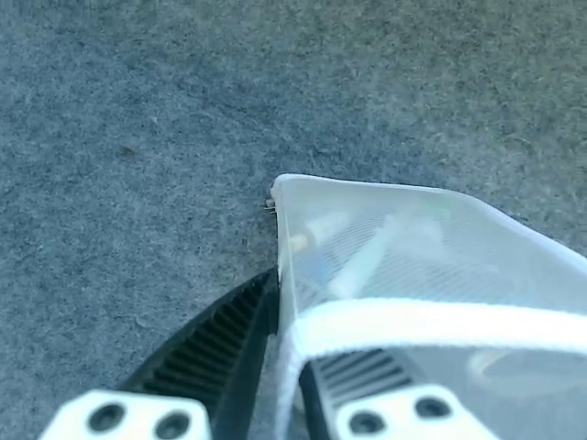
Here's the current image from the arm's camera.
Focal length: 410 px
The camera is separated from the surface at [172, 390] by 84 mm.
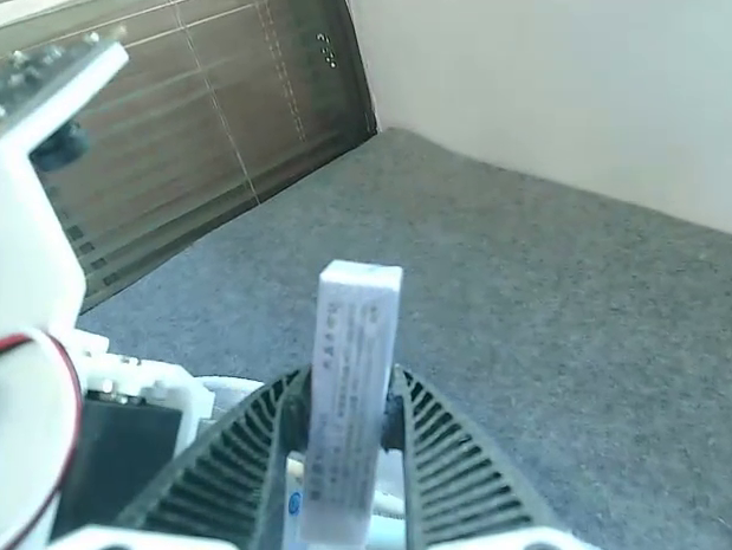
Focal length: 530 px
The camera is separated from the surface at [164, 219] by 668 mm.
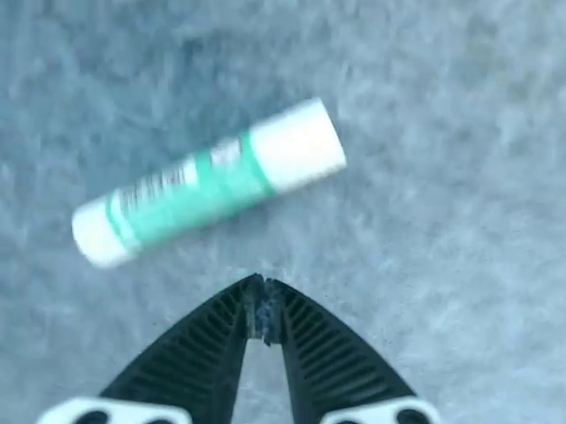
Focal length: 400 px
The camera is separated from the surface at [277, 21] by 111 mm.
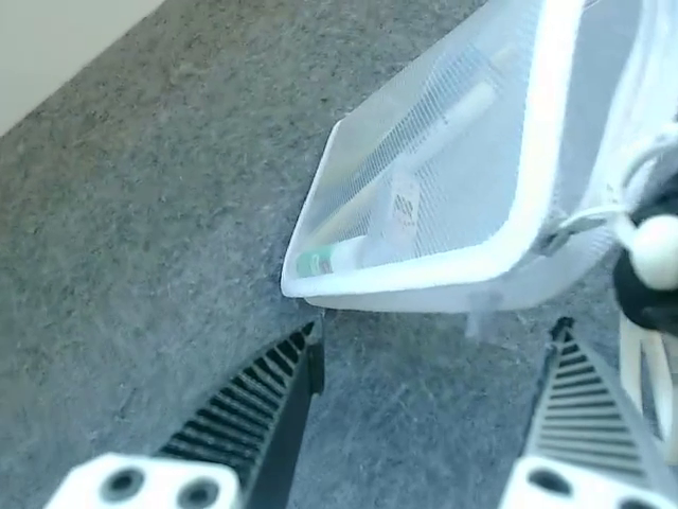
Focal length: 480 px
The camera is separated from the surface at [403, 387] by 259 mm.
